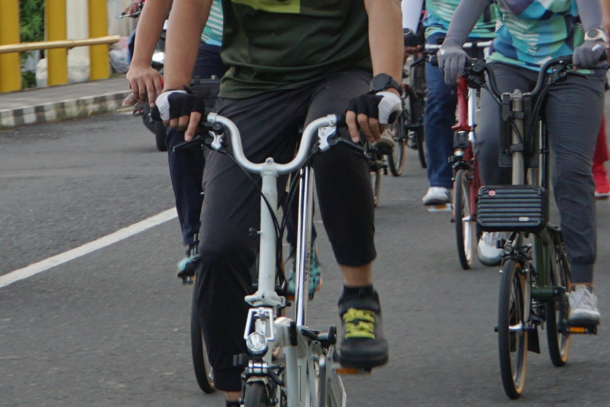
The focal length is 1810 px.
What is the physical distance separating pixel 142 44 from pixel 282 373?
38.1 inches

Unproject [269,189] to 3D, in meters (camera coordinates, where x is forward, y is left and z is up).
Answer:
(4.27, 0.08, 0.03)

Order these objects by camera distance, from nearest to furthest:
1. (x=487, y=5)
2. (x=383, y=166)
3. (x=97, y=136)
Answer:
(x=487, y=5)
(x=383, y=166)
(x=97, y=136)

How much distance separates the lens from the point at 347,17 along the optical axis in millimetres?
4638

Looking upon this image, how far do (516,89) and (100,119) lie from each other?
38.2 feet

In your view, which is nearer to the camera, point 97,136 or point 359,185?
point 359,185

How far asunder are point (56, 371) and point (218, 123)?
266cm

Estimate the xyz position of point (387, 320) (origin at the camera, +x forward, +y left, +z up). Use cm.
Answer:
(777, -35, -50)

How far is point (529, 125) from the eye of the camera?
22.2 ft

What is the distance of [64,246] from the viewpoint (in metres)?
9.75

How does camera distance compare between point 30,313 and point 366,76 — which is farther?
point 30,313

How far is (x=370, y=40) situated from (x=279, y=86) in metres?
0.30

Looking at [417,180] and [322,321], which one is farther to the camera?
[417,180]

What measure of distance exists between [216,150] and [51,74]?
1728 centimetres

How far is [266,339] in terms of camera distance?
4.19m

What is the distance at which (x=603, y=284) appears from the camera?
8.75 m

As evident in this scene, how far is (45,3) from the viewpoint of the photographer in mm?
21031

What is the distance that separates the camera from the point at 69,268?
9.07m

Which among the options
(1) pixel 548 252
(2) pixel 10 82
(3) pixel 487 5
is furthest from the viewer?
(2) pixel 10 82

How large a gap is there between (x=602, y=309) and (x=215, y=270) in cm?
392

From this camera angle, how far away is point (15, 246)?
9759 mm

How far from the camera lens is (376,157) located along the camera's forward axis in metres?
4.53

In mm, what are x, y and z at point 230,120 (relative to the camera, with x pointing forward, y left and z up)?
(4527, 186, 208)
